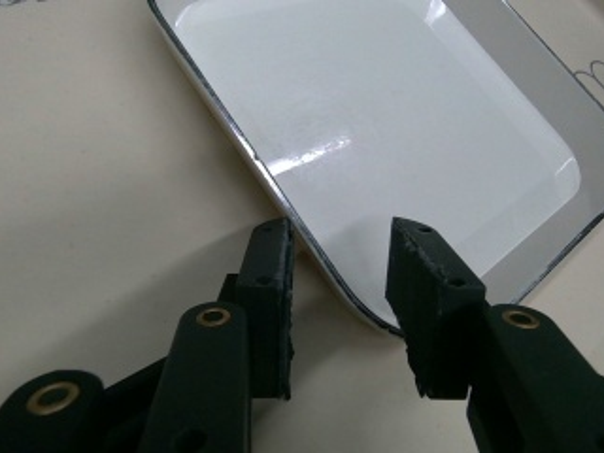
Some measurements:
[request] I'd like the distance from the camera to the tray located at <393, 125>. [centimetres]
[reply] about 16.2 cm
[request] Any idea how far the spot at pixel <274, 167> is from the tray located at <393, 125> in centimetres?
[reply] about 5.5 cm
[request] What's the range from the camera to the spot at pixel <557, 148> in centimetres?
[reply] about 18.7 cm
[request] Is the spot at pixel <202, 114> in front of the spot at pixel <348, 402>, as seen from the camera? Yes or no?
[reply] no
